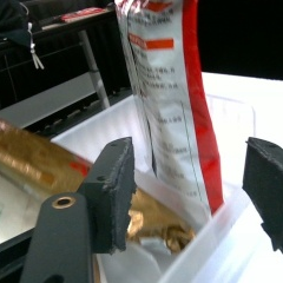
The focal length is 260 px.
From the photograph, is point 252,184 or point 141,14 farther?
point 141,14

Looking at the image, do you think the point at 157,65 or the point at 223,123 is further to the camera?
the point at 223,123

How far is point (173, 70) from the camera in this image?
0.14 meters

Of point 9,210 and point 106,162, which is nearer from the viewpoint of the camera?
point 106,162

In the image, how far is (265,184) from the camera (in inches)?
3.24

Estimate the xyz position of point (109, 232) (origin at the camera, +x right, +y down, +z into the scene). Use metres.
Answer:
(-0.009, 0.026, 0.075)

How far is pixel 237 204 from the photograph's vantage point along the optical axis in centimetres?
20.8

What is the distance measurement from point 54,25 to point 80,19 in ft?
0.36

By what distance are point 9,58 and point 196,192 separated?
1.72 m

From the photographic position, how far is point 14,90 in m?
1.67

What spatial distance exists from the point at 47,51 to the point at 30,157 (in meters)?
1.69

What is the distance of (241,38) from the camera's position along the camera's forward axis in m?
1.26

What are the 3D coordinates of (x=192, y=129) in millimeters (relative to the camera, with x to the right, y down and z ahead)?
(31, -7, 150)

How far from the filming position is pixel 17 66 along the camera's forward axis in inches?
64.38

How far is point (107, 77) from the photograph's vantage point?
220.4cm

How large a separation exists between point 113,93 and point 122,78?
15.5 centimetres

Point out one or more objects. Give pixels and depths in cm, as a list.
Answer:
- gold bag (6, 146): 16.2 cm
- red bag (177, 118): 14.9 cm

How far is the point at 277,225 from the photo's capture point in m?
0.07
